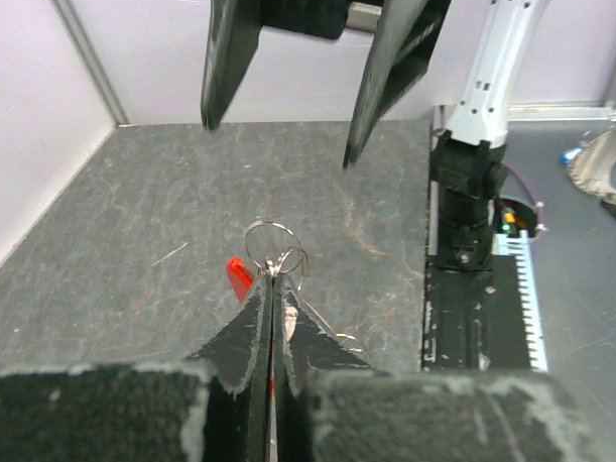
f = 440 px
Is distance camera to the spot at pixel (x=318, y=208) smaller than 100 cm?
yes
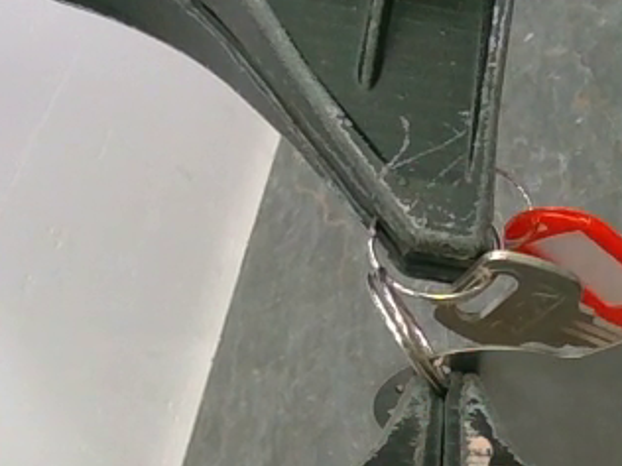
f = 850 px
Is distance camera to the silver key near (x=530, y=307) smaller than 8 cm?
no
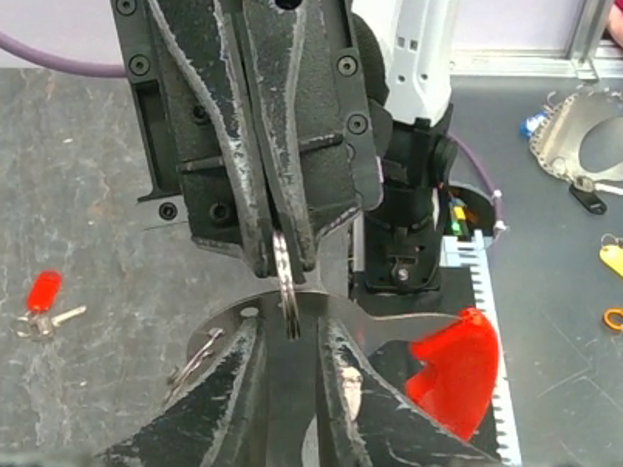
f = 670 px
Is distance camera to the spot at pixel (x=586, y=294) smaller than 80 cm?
yes
